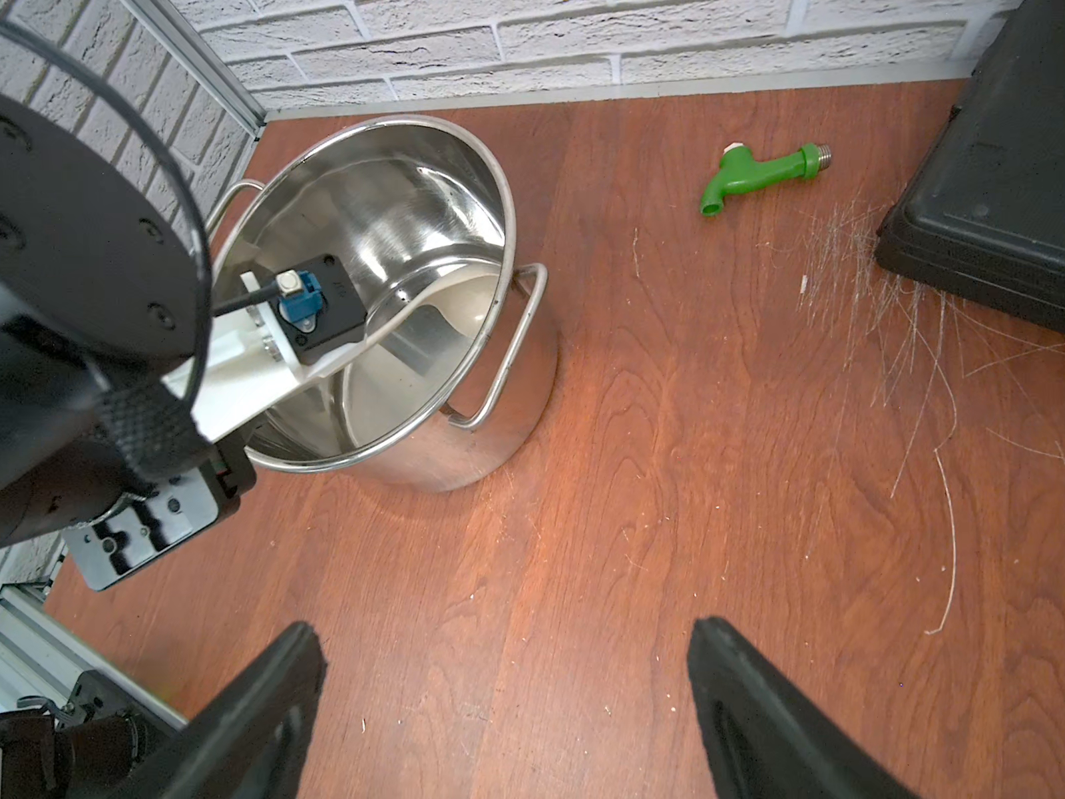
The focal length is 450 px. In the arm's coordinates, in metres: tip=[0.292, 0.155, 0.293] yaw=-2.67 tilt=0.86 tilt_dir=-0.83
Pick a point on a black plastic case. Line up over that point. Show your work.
Black plastic case: at (1030, 218)
Spot straight below the gripper: (620, 593)
Gap right in the picture ≈ 0.280 m
Gap up in the picture ≈ 0.216 m
Picture right, in the arm's axes = (cos(yaw), sin(yaw)) = (cos(-2.67), sin(-2.67)) = (-0.891, -0.454)
Picture up, in the arm's axes = (-sin(yaw), cos(yaw)) = (0.454, -0.891)
Move = gap right × picture right + gap up × picture up = 0.280 × (-0.891, -0.454) + 0.216 × (0.454, -0.891) = (-0.151, -0.320) m
New position = tip + move = (0.292, 0.155) + (-0.151, -0.320) = (0.141, -0.165) m
Length of the move = √((-0.151)² + (-0.320)²) = 0.354 m
Lined up before the move (within 0.02 m)? 0.354 ≥ 0.02, so no
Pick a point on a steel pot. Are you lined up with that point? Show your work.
Steel pot: at (395, 198)
Spot straight below the gripper: (620, 593)
Gap right in the picture ≈ -0.181 m
Gap up in the picture ≈ 0.329 m
Picture right, in the arm's axes = (cos(yaw), sin(yaw)) = (cos(-2.67), sin(-2.67)) = (-0.891, -0.454)
Picture up, in the arm's axes = (-sin(yaw), cos(yaw)) = (0.454, -0.891)
Move = gap right × picture right + gap up × picture up = -0.181 × (-0.891, -0.454) + 0.329 × (0.454, -0.891) = (0.311, -0.211) m
New position = tip + move = (0.292, 0.155) + (0.311, -0.211) = (0.603, -0.056) m
Length of the move = √(0.311² + (-0.211)²) = 0.376 m
Lined up (within 0.02 m)? 0.376 ≥ 0.02, so no
